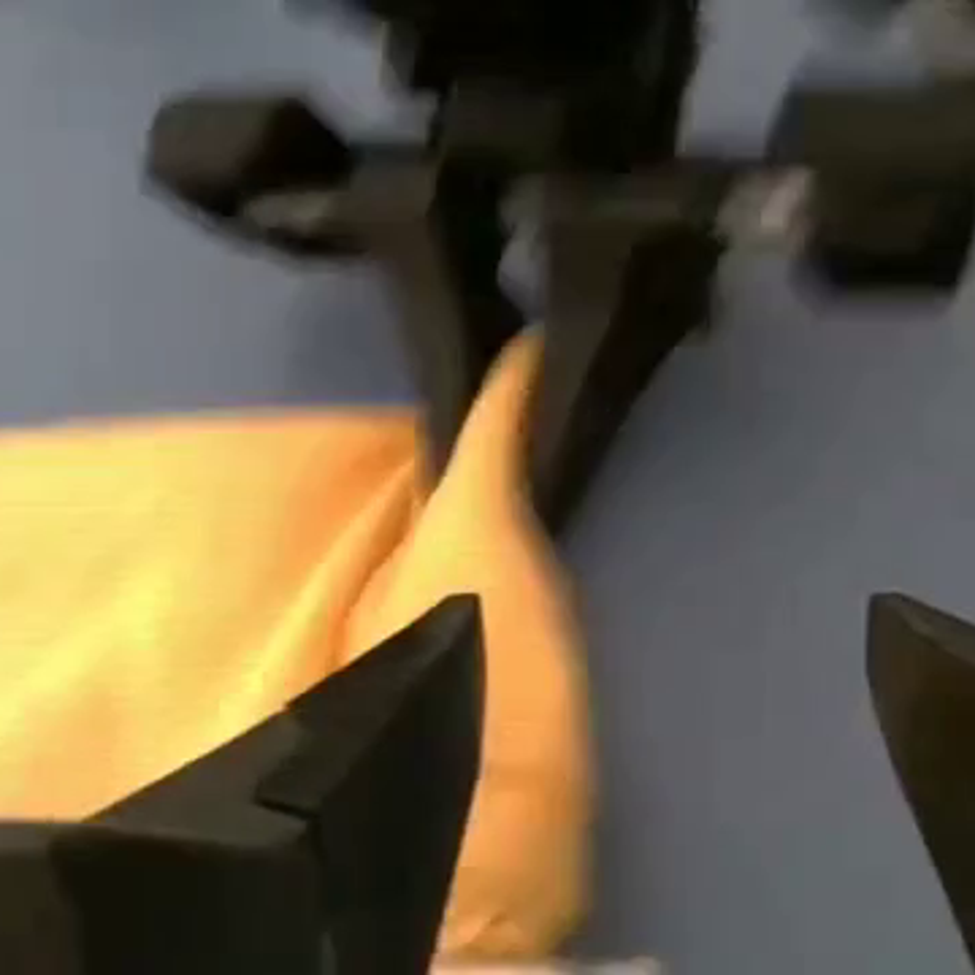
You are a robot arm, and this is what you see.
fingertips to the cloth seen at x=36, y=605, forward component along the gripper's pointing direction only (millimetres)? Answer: approximately 99mm
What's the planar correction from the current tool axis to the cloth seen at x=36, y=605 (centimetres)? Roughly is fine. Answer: 15cm to the left; 4cm down
